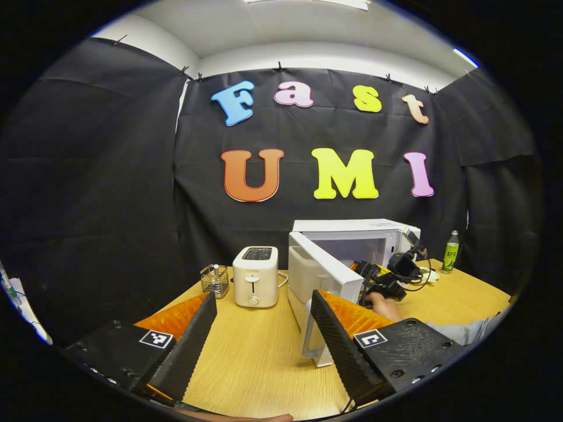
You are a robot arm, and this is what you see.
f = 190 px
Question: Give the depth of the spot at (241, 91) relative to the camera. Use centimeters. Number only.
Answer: 92

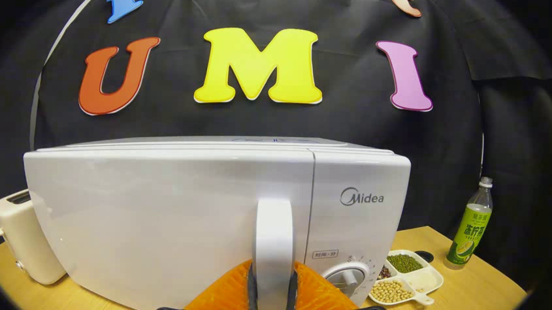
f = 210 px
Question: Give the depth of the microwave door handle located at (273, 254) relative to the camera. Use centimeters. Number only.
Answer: 11

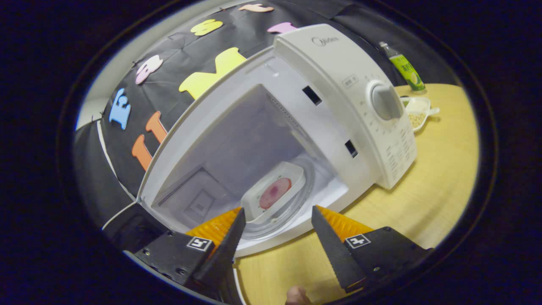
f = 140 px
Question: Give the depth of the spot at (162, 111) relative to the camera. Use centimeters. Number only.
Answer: 46

